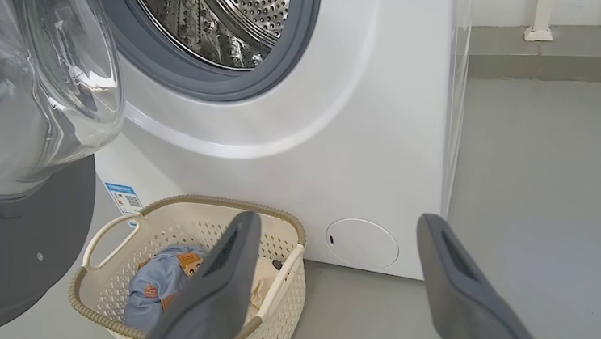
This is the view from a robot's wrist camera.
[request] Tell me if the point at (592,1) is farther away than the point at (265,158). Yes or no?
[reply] yes
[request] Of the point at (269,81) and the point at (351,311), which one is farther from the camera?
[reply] the point at (351,311)
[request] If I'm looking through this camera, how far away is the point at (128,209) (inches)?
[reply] 28.7 inches
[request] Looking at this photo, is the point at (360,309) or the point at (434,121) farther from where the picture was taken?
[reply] the point at (360,309)
